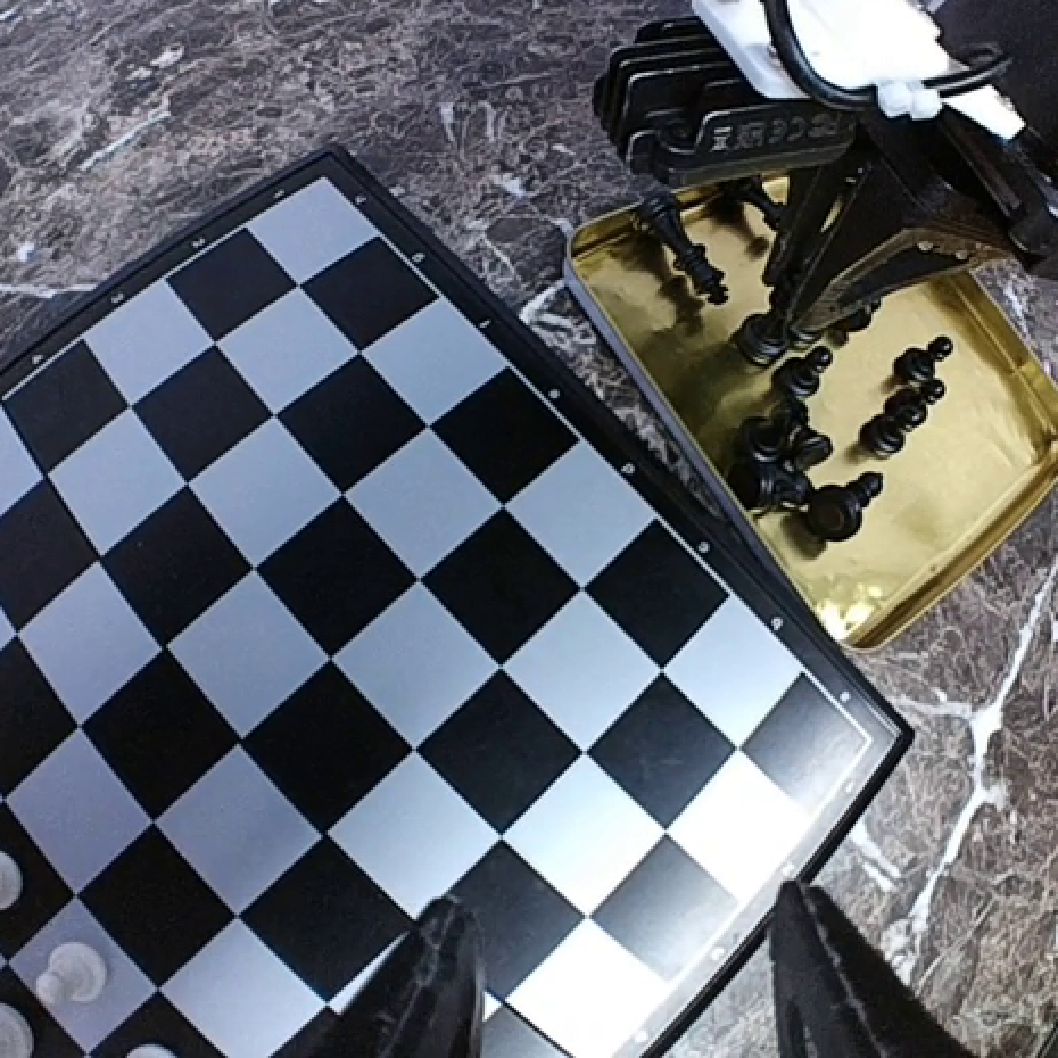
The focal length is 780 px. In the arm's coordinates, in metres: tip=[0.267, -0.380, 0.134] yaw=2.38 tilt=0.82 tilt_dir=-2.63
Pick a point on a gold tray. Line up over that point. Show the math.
Gold tray: at (997, 444)
Where the gripper would land: (507, 864)
Offset right in the image ≈ 0.199 m
Offset up in the image ≈ 0.147 m
Image right, in the arm's axes = (cos(yaw), sin(yaw)) = (cos(2.38), sin(2.38)) = (-0.724, 0.690)
Image up, in the arm's axes = (-sin(yaw), cos(yaw)) = (-0.690, -0.724)
Move = offset right × image right + offset up × image up = 0.199 × (-0.724, 0.690) + 0.147 × (-0.690, -0.724) = (-0.246, 0.031) m
Target = tip + move = (0.267, -0.380) + (-0.246, 0.031) = (0.021, -0.349) m
Length of the move = √((-0.246)² + 0.031²) = 0.248 m
Lined up to begin with (within 0.02 m)? 0.248 ≥ 0.02, so no
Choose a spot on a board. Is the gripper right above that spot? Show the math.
Board: at (315, 624)
Where the gripper would land: (507, 864)
Offset right in the image ≈ -0.052 m
Offset up in the image ≈ 0.060 m
Image right, in the arm's axes = (cos(yaw), sin(yaw)) = (cos(2.38), sin(2.38)) = (-0.724, 0.690)
Image up, in the arm's axes = (-sin(yaw), cos(yaw)) = (-0.690, -0.724)
Move = offset right × image right + offset up × image up = -0.052 × (-0.724, 0.690) + 0.060 × (-0.690, -0.724) = (-0.004, -0.079) m
Target = tip + move = (0.267, -0.380) + (-0.004, -0.079) = (0.263, -0.459) m
Length of the move = √((-0.004)² + (-0.079)²) = 0.079 m
Lined up (within 0.02 m)? 0.079 ≥ 0.02, so no
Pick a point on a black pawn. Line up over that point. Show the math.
Black pawn: at (658, 210)
Where the gripper would land: (507, 864)
Offset right in the image ≈ 0.046 m
Offset up in the image ≈ 0.213 m
Image right, in the arm's axes = (cos(yaw), sin(yaw)) = (cos(2.38), sin(2.38)) = (-0.724, 0.690)
Image up, in the arm's axes = (-sin(yaw), cos(yaw)) = (-0.690, -0.724)
Move = offset right × image right + offset up × image up = 0.046 × (-0.724, 0.690) + 0.213 × (-0.690, -0.724) = (-0.180, -0.122) m
Target = tip + move = (0.267, -0.380) + (-0.180, -0.122) = (0.087, -0.502) m
Length of the move = √((-0.180)² + (-0.122)²) = 0.217 m
Lined up to begin with (within 0.02 m)? 0.217 ≥ 0.02, so no
